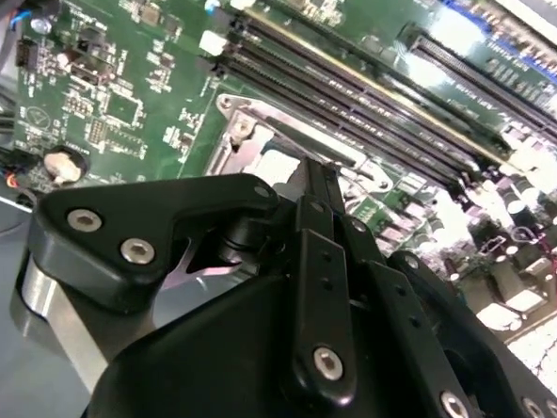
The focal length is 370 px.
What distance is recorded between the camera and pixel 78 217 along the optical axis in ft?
0.240

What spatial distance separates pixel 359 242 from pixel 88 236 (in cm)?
7.7

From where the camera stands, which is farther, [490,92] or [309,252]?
[490,92]

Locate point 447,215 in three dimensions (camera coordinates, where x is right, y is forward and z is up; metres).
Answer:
(0.097, 0.212, -0.004)

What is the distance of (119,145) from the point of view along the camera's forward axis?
202mm

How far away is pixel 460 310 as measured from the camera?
10.5cm

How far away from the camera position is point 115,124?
0.195m

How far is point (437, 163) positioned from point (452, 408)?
0.145m

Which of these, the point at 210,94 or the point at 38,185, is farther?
the point at 38,185

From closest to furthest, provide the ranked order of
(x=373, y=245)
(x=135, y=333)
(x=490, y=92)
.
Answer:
(x=135, y=333), (x=373, y=245), (x=490, y=92)

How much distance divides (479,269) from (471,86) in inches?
5.07

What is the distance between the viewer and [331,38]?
0.519ft

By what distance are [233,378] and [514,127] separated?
179 millimetres

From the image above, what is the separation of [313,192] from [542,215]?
0.153 meters

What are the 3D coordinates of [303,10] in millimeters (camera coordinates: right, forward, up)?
(10, 152, 82)

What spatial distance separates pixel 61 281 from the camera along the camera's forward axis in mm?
72

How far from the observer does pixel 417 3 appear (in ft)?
0.484

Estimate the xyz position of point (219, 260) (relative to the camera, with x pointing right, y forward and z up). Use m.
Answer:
(-0.017, 0.109, -0.015)

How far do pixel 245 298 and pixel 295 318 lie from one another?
13mm

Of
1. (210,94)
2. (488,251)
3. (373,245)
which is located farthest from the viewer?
(488,251)

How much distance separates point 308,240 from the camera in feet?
0.309

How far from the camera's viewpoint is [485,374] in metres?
0.088
